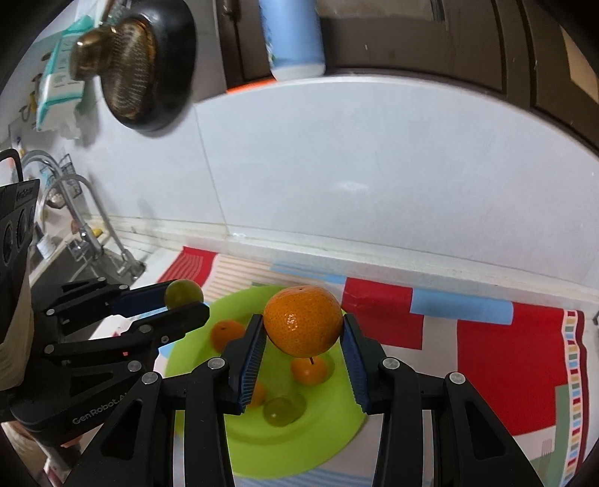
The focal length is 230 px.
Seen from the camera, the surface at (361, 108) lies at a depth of 0.17 m.
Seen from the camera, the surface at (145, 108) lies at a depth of 0.19 m.
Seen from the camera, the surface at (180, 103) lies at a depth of 0.21 m.
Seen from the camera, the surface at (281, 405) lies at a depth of 0.17 m.
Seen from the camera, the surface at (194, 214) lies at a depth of 0.35 m.
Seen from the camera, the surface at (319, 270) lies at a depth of 0.30 m.
